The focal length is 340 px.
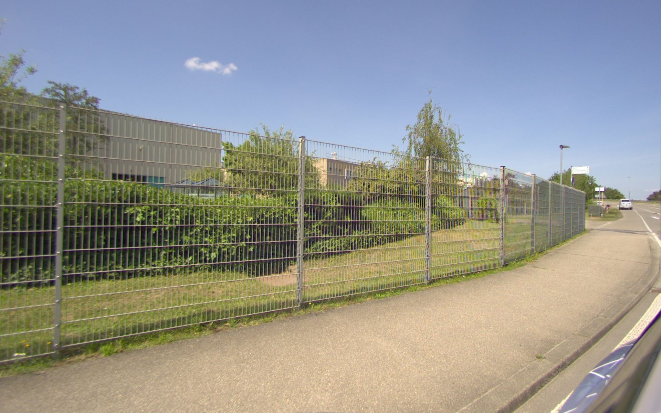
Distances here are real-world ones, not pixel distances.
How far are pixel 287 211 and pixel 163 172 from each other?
149ft

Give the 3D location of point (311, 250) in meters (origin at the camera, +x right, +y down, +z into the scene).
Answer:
(-0.32, 0.95, 7.15)

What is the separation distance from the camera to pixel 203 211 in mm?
5998

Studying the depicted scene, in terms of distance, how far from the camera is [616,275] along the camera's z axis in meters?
6.74

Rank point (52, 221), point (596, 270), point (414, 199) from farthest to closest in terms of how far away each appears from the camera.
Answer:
point (414, 199), point (596, 270), point (52, 221)

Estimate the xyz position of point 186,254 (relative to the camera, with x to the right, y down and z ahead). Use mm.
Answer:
(-2343, 835, 5752)

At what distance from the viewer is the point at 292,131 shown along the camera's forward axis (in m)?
13.8

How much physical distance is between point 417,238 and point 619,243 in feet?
27.2

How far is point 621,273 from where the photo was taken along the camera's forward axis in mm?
6955

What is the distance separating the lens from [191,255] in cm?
558

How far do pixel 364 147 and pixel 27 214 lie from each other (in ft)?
14.8

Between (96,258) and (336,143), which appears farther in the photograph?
(96,258)

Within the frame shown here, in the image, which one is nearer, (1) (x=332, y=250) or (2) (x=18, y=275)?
(2) (x=18, y=275)

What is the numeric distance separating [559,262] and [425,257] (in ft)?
10.6

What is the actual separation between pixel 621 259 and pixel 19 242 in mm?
12237

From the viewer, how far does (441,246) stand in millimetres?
8995

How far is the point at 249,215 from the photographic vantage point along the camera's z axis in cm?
629

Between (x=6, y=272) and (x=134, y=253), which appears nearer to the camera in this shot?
(x=6, y=272)

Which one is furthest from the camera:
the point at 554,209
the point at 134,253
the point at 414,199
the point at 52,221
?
the point at 414,199

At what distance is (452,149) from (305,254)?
1802 cm

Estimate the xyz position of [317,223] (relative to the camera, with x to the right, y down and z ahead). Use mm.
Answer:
(-186, 440, 7368)

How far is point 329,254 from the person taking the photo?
735cm

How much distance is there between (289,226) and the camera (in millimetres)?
6840
